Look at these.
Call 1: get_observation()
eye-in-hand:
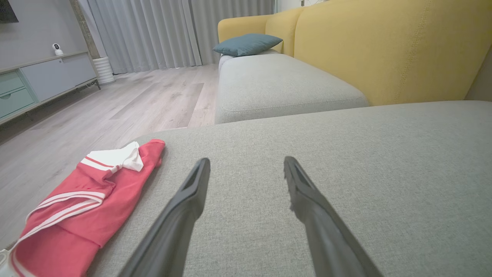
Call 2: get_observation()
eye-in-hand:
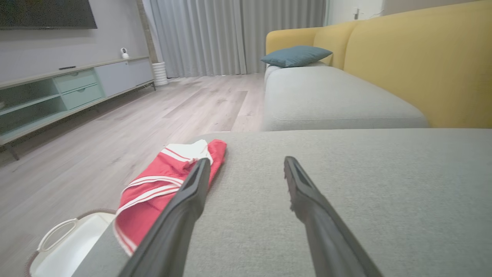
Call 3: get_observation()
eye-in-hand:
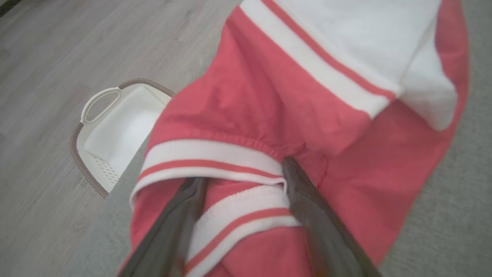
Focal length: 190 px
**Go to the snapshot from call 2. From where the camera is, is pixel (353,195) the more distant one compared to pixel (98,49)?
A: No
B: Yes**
A

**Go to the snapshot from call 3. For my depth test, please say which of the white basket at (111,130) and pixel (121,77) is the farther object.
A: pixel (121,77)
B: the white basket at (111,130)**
A

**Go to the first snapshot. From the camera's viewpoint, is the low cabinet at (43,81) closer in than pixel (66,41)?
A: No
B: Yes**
B

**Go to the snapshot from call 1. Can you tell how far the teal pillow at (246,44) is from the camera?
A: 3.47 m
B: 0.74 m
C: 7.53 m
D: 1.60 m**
D

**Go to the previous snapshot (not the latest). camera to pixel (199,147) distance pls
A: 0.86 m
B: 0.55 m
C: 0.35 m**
C

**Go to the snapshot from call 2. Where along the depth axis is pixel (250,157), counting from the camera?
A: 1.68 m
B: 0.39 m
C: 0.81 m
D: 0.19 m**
B

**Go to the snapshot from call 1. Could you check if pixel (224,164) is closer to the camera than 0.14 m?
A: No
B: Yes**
A

